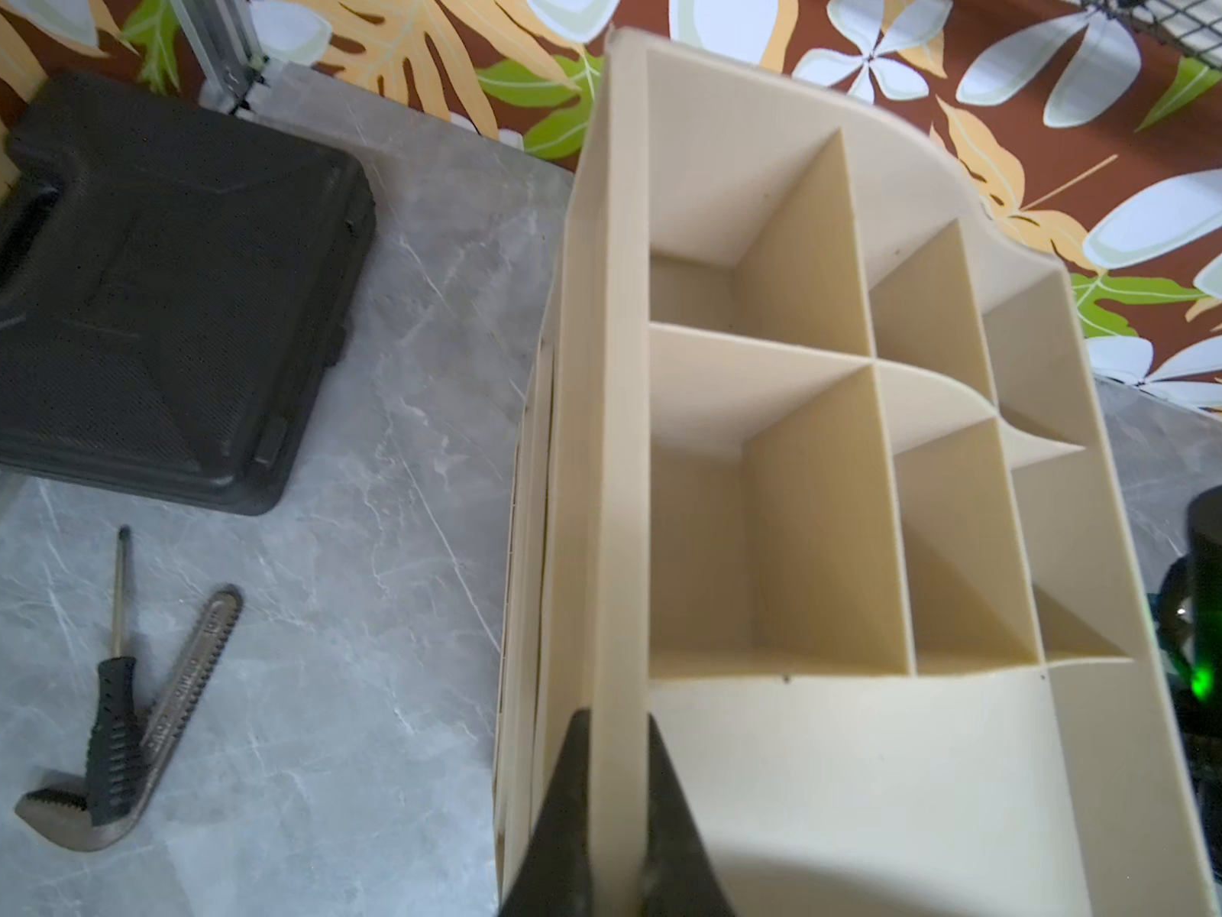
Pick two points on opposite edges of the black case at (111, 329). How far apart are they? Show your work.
Real span ≈ 23.2 cm
Edge pixels: (67, 480), (180, 101)
Span in the image = √((180 − 67)² + (480 − 101)²) = 395 px
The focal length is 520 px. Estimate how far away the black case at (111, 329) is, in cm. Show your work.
Depth = focal length × real span / span in the image = 520 × 23.2 / 395 = 30.5 cm
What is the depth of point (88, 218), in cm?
29.3
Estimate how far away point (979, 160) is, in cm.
41.2
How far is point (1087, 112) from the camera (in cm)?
36.6
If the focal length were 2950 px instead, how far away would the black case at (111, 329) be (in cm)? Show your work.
Depth = focal length × real span / span in the image = 2950 × 23.2 / 395 = 173.3 cm
